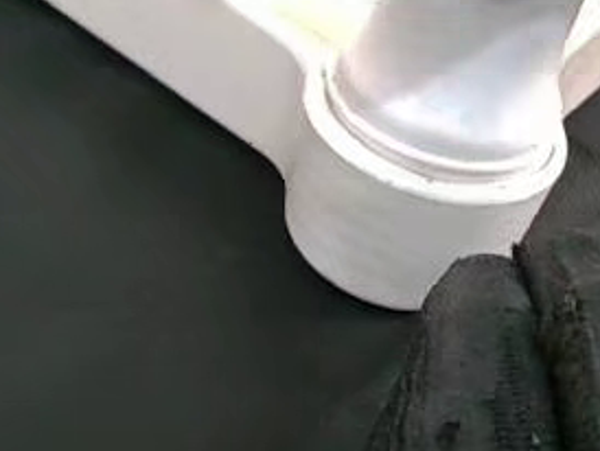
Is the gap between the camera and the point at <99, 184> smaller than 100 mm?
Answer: No.
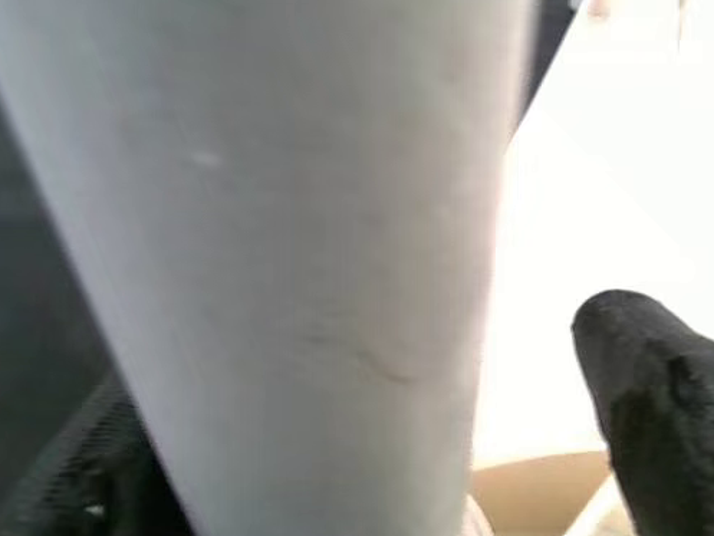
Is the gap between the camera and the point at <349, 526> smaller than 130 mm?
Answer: Yes.
